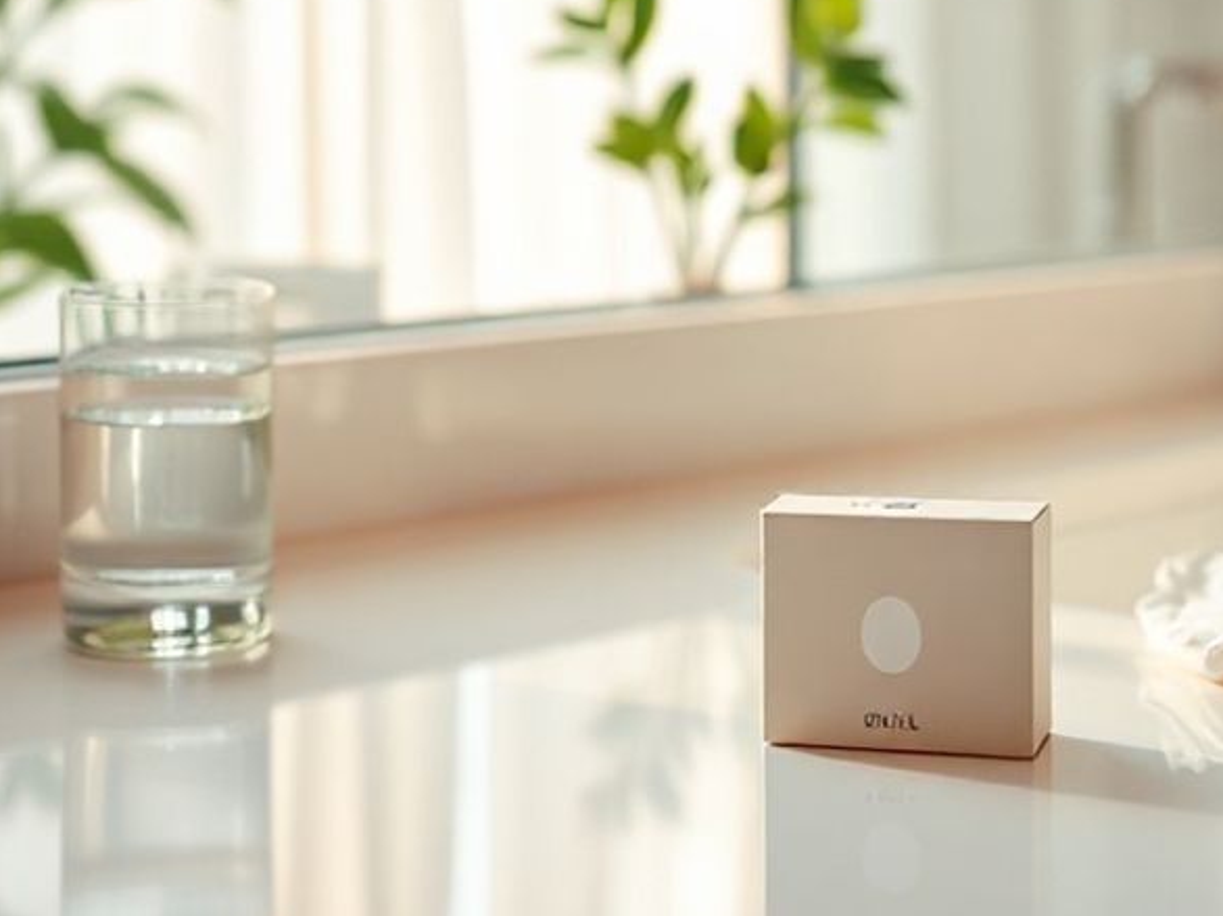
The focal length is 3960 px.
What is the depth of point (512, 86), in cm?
166.0
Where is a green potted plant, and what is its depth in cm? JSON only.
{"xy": [760, 115], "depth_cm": 170.1}
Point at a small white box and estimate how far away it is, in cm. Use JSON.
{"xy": [904, 622], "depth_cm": 121.0}
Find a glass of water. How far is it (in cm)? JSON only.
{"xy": [168, 466], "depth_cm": 131.5}
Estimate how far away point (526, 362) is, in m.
1.594
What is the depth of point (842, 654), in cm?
121.4
